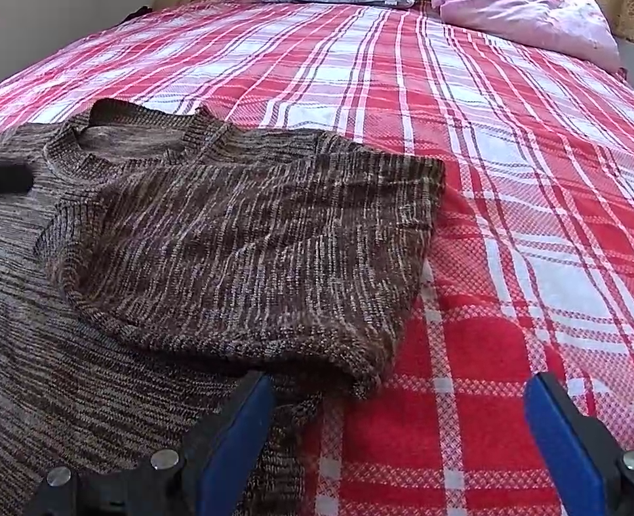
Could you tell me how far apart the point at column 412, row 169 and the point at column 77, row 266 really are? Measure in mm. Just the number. 200
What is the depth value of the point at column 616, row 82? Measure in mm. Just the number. 710
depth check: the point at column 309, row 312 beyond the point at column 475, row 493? yep
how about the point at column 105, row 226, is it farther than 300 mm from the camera nope
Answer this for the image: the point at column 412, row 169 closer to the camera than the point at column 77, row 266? nope
